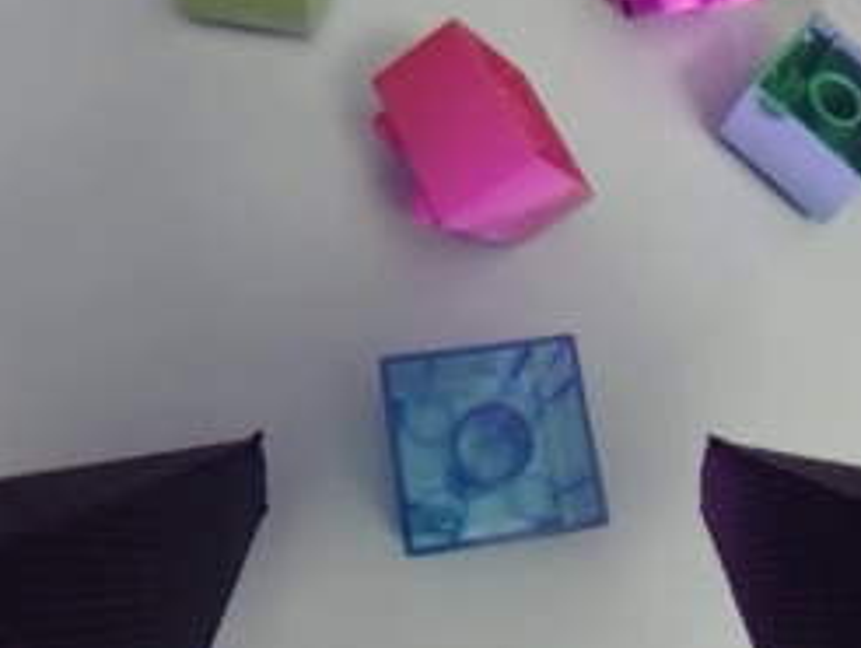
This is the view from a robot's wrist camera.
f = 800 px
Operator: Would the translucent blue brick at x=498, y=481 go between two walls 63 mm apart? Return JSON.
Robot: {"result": true}
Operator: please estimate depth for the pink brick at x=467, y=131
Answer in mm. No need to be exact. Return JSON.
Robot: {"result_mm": 129}
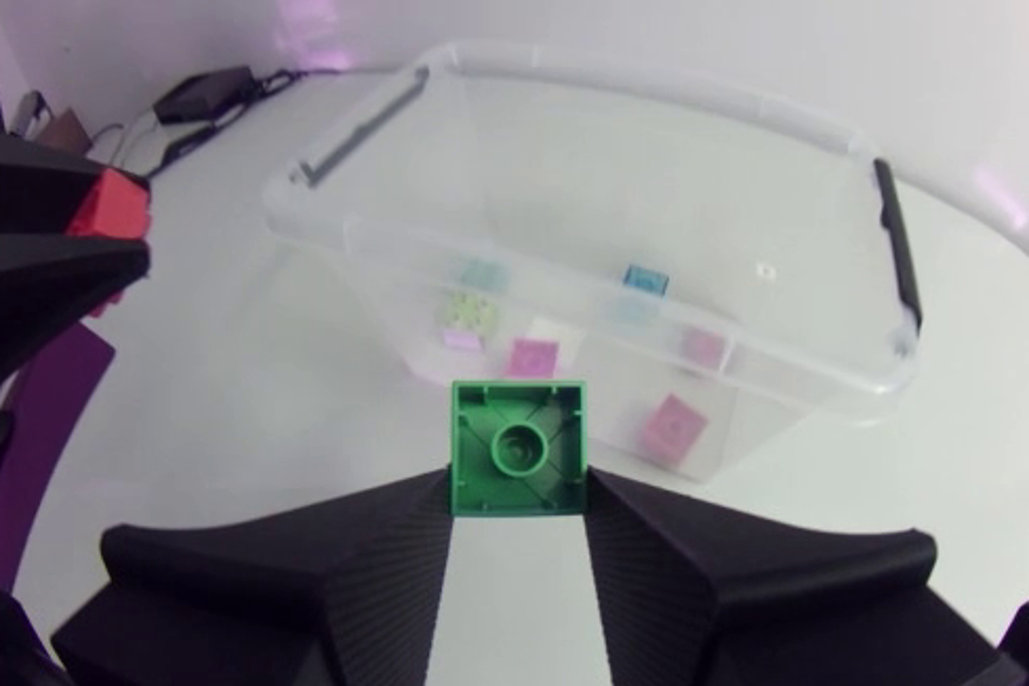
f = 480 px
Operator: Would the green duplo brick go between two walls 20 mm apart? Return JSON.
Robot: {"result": false}
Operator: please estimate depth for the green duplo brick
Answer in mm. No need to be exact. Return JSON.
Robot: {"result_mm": 114}
